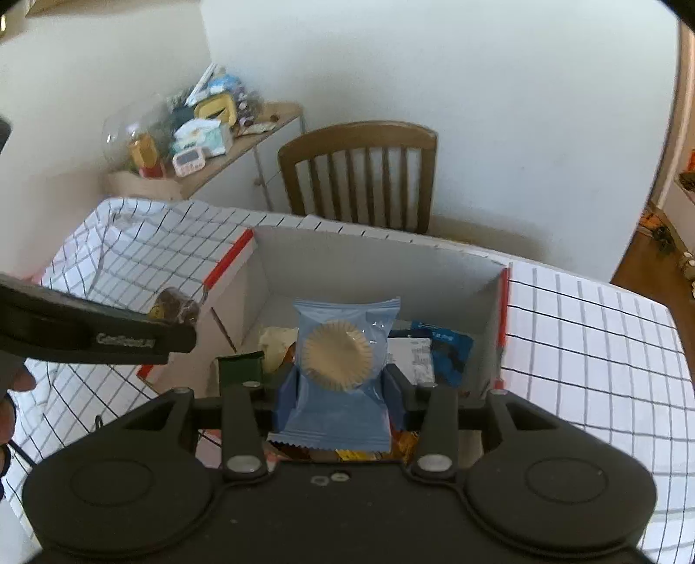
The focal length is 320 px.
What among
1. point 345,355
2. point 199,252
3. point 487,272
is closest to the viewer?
point 345,355

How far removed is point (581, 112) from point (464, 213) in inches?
22.84

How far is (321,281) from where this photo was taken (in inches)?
14.83

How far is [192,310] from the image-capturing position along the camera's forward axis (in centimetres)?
19.8

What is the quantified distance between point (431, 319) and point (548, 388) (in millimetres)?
159

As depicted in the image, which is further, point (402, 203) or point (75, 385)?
point (402, 203)

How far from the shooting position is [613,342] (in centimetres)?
30.8

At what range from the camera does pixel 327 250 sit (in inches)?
13.52

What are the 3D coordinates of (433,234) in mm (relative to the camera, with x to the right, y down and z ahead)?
(360, -239, 1205)

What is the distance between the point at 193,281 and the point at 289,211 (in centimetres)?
65.1

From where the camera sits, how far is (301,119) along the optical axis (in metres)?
1.02

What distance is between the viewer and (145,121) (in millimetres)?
672

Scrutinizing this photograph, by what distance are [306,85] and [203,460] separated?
110.5cm

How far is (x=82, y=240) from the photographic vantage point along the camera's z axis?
1.804 feet

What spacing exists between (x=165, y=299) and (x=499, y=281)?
0.28m

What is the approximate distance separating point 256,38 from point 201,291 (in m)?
1.05

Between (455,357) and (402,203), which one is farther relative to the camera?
(402,203)

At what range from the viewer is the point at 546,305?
364mm

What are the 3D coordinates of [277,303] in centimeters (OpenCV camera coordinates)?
(-8.1, 1.0, 41.2)

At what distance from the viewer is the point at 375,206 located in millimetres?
1002

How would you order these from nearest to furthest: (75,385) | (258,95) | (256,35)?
(75,385) → (256,35) → (258,95)

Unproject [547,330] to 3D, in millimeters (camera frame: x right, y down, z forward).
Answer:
(254, 43, 339)

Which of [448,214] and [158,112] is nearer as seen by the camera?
[158,112]
